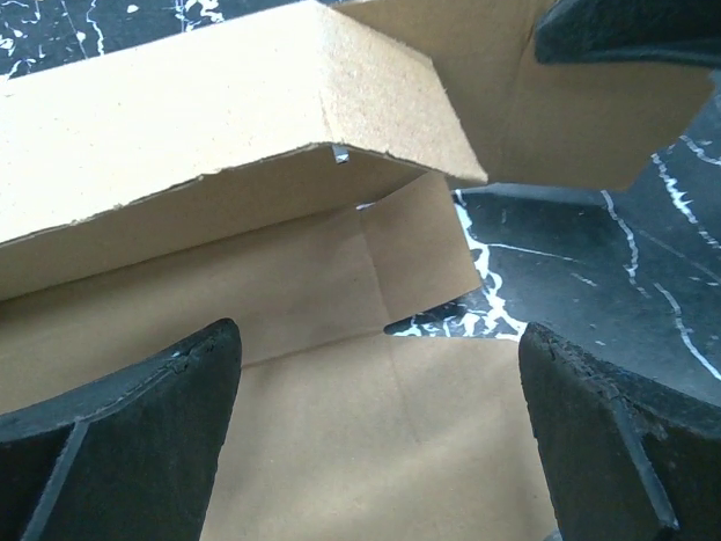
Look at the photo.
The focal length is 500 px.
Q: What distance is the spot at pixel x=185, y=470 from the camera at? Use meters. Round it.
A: Close to 0.11 m.
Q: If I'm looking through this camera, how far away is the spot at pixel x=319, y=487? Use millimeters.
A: That's 166 mm.
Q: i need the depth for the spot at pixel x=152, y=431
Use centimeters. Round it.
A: Depth: 10 cm.
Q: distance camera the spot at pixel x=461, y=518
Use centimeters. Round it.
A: Roughly 16 cm from the viewpoint.
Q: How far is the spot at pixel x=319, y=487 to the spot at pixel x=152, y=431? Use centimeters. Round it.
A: They're about 9 cm apart.
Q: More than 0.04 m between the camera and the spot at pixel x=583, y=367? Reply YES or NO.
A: YES.
